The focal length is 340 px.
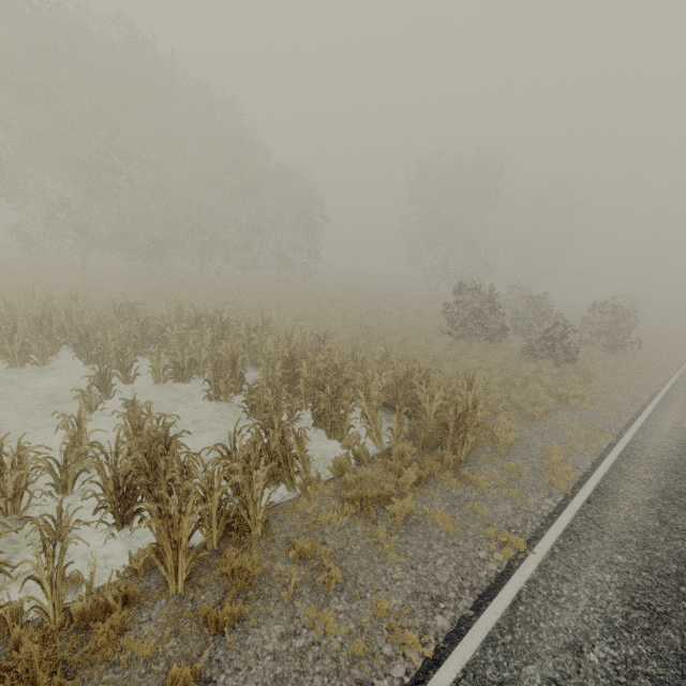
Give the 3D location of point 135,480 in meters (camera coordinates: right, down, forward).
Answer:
(-3.40, 2.26, 5.62)

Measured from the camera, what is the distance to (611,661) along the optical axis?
4156 millimetres

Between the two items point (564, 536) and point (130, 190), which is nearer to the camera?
point (564, 536)

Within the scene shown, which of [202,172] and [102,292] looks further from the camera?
[202,172]

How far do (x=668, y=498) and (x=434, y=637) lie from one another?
6.77m

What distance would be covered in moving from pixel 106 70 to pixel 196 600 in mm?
30997

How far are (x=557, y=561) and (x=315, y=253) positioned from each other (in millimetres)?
34329

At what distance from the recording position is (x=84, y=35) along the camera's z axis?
2192 centimetres

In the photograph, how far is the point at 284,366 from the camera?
1079cm

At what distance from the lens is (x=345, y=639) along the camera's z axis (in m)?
4.24

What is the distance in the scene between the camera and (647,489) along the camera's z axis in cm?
782

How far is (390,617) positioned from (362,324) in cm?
1699

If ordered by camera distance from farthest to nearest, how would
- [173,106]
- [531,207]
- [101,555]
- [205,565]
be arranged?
[531,207]
[173,106]
[101,555]
[205,565]

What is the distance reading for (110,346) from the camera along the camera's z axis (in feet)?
37.6

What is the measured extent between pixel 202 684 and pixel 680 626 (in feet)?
20.3

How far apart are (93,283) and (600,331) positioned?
111ft

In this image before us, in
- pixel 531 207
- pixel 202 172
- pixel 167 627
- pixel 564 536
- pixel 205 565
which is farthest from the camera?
pixel 531 207

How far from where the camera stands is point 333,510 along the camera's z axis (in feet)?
20.7

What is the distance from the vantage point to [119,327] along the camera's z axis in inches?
519

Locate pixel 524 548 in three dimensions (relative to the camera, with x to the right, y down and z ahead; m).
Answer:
(3.11, 3.52, 5.88)

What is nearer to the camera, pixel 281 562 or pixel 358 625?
pixel 358 625

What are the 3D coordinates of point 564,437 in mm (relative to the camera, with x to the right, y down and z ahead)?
(6635, 2843, 10281)
